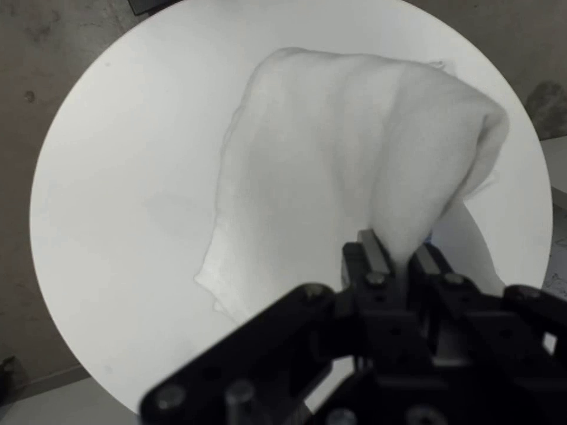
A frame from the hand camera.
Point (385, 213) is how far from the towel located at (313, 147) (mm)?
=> 50mm
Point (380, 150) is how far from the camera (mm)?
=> 162mm
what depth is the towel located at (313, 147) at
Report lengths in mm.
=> 187mm
